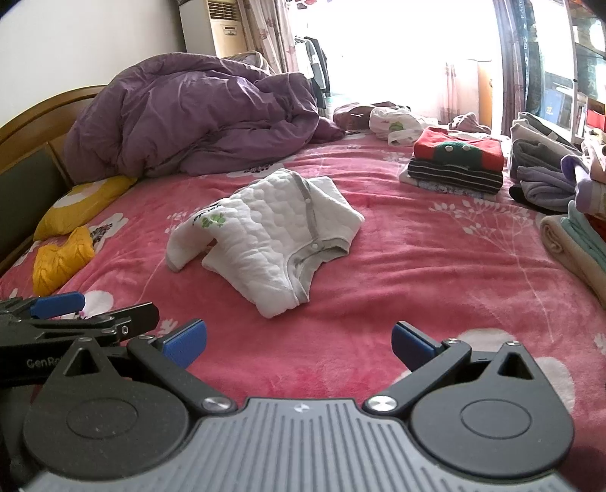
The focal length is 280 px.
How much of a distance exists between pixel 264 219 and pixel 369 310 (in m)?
0.196

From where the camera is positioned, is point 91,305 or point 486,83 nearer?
point 91,305

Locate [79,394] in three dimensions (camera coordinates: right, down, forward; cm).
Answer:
(-5.4, 3.4, 4.7)

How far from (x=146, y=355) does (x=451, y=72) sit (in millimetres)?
3824

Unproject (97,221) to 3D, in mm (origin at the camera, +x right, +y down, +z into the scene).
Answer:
(-665, -114, 748)

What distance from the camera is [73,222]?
0.712 m

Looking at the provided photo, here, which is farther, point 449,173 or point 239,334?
point 449,173

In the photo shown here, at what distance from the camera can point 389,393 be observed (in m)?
0.062

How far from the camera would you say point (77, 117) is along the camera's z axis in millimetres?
1011

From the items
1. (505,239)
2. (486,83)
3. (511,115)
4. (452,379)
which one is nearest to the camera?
(452,379)

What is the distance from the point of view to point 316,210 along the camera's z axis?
0.447 m

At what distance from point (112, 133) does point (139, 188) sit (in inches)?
9.51

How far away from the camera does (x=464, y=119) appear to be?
1011 millimetres

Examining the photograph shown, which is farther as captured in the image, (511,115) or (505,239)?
(511,115)

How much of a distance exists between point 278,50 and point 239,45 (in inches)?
13.49

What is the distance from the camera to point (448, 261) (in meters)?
0.368

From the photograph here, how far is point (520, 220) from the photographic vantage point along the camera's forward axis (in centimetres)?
40.7

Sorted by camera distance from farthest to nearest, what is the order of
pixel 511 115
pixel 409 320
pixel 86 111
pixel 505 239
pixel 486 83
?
pixel 486 83
pixel 511 115
pixel 86 111
pixel 505 239
pixel 409 320

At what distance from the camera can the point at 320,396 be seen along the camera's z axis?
0.842 feet

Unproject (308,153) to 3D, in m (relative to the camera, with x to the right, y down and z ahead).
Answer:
(0.027, -0.332, 0.870)

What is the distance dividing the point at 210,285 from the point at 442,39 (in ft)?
12.294

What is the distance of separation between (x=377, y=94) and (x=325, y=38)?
976 mm

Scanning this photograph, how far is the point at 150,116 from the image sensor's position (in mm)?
737
